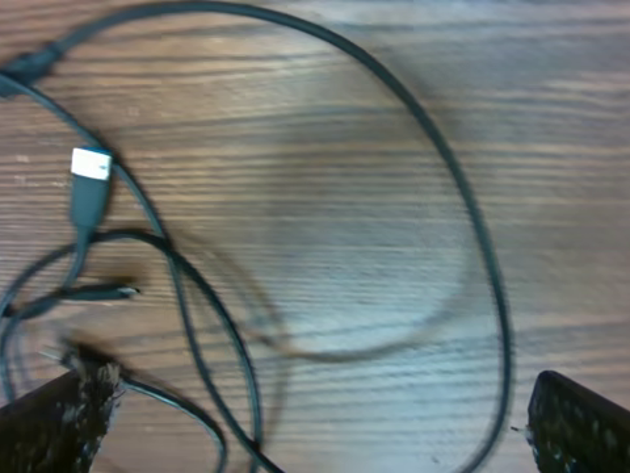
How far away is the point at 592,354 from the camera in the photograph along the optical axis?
0.186m

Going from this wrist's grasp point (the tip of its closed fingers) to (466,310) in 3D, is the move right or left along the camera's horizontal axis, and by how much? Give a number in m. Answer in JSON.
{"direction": "right", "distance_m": 0.066}

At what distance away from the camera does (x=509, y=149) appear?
163mm

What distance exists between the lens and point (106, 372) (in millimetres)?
237

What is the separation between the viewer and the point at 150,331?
0.226m

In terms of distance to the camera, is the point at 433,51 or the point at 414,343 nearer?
the point at 433,51

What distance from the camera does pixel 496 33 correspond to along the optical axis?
150 mm

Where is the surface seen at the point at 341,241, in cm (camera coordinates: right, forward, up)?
(1.2, 18.9, -0.2)

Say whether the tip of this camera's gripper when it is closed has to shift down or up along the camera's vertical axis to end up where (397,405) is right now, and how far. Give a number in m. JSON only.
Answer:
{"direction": "down", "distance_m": 0.051}

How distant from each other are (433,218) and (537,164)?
0.045 metres

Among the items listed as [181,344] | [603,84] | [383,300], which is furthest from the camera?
[181,344]

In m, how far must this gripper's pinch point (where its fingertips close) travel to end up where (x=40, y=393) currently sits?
0.055

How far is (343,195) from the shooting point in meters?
0.181

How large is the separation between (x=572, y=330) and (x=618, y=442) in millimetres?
133

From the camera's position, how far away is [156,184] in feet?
0.640

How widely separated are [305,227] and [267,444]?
134mm

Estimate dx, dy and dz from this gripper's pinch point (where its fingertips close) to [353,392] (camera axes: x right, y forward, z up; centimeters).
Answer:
(1.8, 12.2, -4.5)

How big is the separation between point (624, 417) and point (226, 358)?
185mm

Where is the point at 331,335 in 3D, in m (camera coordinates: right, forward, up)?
(0.008, 0.207, -0.048)

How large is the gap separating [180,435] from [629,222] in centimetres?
25.2

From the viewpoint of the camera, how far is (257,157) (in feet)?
0.597

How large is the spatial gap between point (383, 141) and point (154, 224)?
11.1 cm

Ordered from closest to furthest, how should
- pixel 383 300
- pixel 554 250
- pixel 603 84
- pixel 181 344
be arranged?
pixel 603 84, pixel 554 250, pixel 383 300, pixel 181 344

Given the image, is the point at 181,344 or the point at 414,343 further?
the point at 181,344

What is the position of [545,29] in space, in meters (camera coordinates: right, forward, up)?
(0.081, 0.146, 0.073)

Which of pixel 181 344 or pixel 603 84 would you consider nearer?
pixel 603 84

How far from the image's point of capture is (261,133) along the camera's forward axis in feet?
0.584
